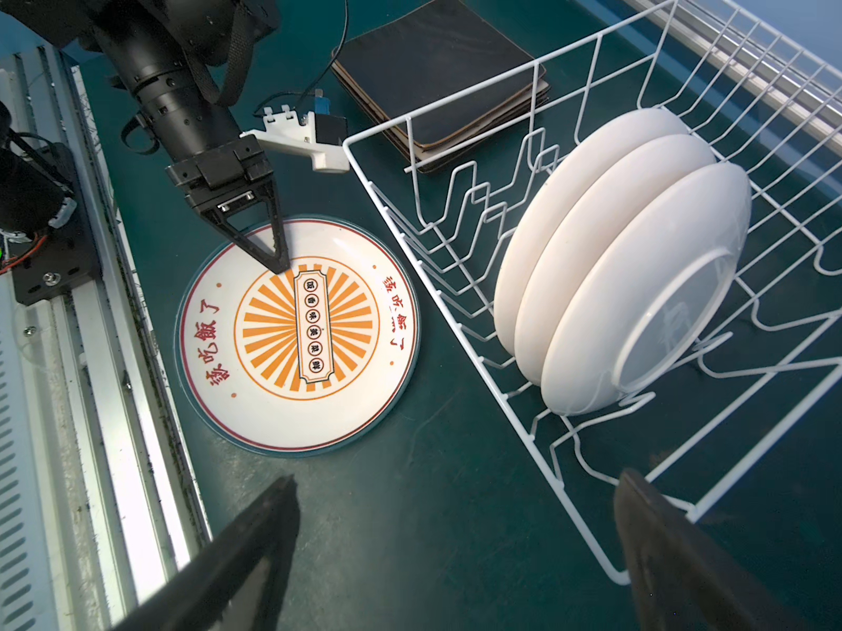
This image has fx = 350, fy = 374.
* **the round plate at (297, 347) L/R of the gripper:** left
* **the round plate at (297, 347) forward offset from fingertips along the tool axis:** 22cm
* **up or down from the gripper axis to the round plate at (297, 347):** down
